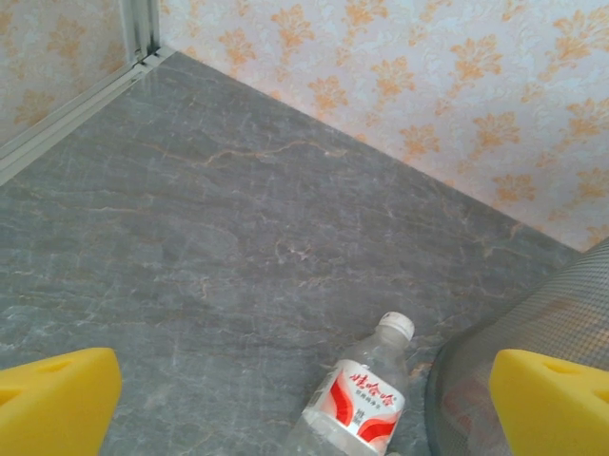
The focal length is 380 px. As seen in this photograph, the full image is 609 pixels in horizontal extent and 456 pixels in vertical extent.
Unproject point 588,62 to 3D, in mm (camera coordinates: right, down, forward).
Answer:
(290, -168, 373)

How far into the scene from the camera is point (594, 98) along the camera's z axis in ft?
1.290

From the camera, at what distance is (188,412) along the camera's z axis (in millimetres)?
300

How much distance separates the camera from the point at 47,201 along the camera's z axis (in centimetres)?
36.5

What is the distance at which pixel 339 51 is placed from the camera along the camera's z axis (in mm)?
466

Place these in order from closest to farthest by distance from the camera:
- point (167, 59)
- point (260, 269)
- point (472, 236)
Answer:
1. point (260, 269)
2. point (472, 236)
3. point (167, 59)

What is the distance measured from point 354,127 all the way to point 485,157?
0.588 ft

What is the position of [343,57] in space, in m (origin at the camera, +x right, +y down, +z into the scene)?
(0.055, -0.217, 0.470)

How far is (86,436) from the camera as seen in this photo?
7.9 centimetres

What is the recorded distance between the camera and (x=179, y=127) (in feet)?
1.511

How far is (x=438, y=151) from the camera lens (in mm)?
510

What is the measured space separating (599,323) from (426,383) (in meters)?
0.193

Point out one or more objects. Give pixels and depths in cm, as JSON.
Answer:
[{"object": "red-and-white labelled bottle", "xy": [357, 400], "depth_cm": 28.1}]

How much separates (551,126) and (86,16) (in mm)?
577

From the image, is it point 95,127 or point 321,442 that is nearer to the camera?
point 321,442

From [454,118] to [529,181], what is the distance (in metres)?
0.134

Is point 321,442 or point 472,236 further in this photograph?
point 472,236

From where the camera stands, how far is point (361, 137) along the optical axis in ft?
1.754
